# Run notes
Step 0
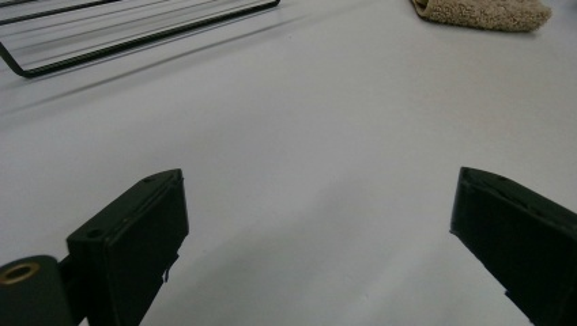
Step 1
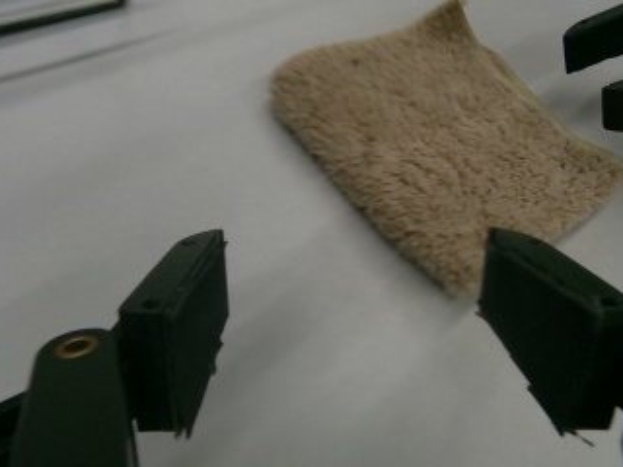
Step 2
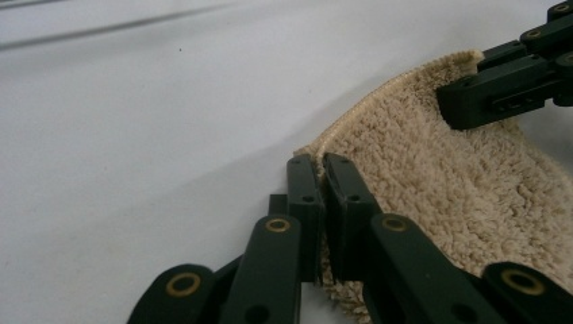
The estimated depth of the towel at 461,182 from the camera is 11.9 centimeters.
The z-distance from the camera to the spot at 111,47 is 12.2 centimeters.
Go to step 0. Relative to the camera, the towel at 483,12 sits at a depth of 27.5 centimeters.
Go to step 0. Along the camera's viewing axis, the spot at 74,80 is 18.0 centimeters out.
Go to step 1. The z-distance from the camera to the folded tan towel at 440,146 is 19.4 centimeters.
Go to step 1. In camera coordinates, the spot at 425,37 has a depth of 23.0 centimeters.
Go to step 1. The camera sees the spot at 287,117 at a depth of 18.9 centimeters.
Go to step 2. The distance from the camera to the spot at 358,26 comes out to 17.5 centimeters.
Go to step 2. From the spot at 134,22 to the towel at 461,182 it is 15.7 centimeters.
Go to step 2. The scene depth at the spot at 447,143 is 12.9 centimeters.
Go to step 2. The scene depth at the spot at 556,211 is 12.0 centimeters.
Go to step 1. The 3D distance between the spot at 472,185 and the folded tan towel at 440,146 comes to 2.3 centimeters.
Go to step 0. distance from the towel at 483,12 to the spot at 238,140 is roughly 27.0 centimeters
